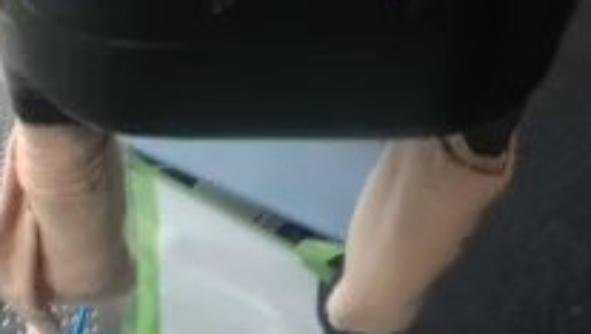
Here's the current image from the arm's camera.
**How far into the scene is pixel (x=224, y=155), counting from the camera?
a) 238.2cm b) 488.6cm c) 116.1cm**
c

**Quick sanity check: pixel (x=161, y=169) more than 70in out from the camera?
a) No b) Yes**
a

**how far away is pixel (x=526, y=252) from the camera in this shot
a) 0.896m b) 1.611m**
a

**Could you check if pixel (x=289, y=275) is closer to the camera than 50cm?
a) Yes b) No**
b

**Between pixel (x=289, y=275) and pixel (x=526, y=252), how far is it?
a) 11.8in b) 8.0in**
a

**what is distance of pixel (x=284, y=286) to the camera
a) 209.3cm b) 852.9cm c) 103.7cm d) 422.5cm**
c

